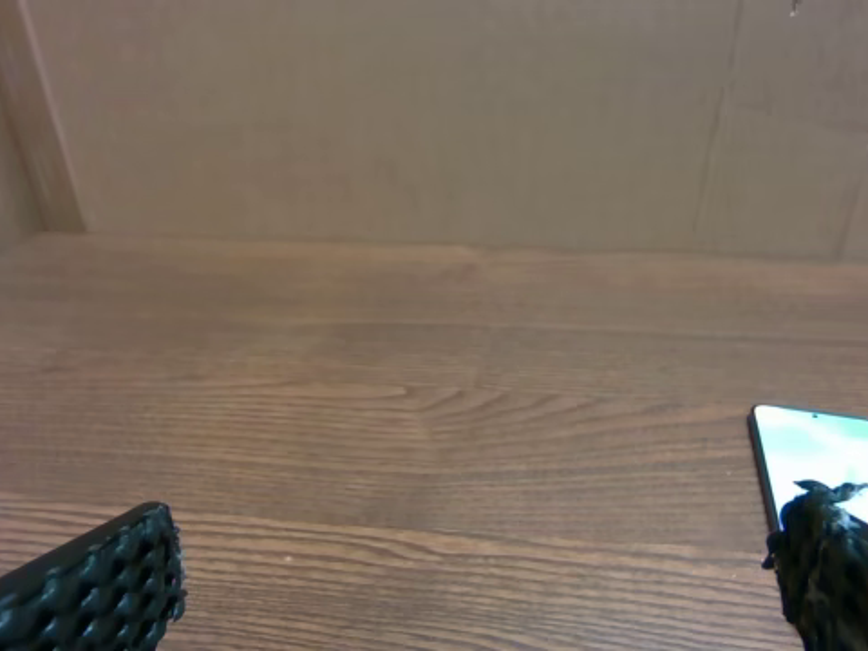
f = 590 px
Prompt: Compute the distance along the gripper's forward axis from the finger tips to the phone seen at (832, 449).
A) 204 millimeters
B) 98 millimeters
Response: A

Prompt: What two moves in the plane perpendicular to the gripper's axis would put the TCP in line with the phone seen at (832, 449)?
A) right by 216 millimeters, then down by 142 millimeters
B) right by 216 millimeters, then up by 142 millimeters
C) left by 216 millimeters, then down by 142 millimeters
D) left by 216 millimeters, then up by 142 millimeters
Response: A

